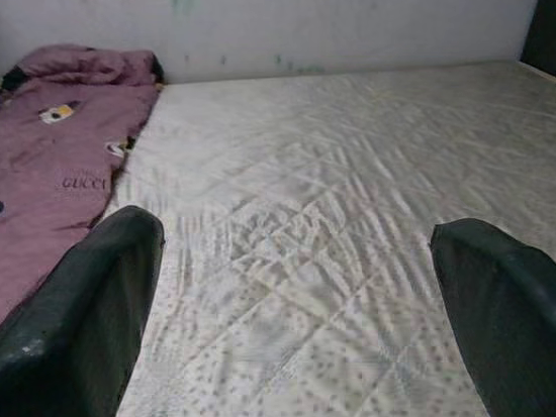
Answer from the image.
Input: Find which of point (362, 374) and point (165, 127) lies farther from the camera.
Output: point (165, 127)
Input: Quick check: how far is point (290, 95) from point (165, 127) (millimeters)? Leave out the unit.
Output: 397
Input: Okay, point (373, 132) versus point (290, 95): which one's closer to the camera?
Output: point (373, 132)
Input: Which has the lower depth value, point (153, 66) or point (341, 204)?
Output: point (341, 204)
Input: Tell me the distance from the camera to point (435, 98). Report lengths in millimeters. Leave out the unit.
Output: 1204
